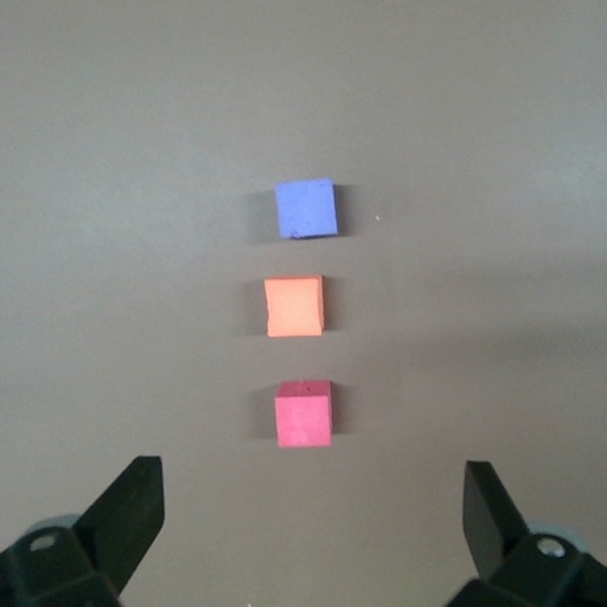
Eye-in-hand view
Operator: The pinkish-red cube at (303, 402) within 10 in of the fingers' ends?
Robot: Nope
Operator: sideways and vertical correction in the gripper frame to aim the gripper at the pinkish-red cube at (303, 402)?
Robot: 1.5 in left, 3.6 in down
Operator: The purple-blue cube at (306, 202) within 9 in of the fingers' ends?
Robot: Nope
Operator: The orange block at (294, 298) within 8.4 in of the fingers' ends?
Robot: Nope
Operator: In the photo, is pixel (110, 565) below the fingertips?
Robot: Yep
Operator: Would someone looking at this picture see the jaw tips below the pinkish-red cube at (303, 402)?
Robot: Yep
